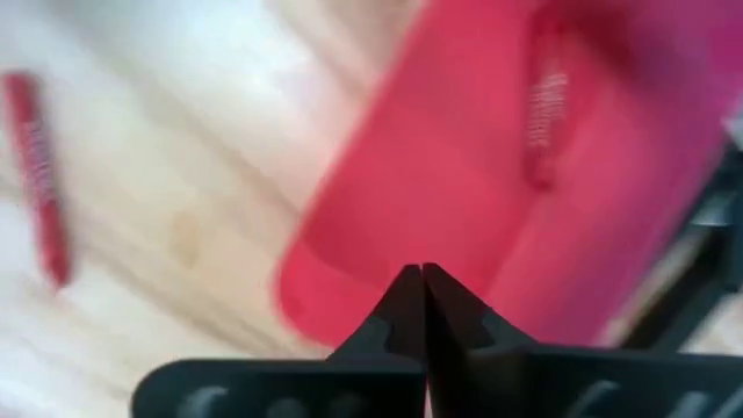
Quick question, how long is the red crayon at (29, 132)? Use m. Approximately 0.090 m.
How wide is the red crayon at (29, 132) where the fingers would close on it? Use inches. 0.5 in or so.
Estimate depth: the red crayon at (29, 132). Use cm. 15.3 cm.
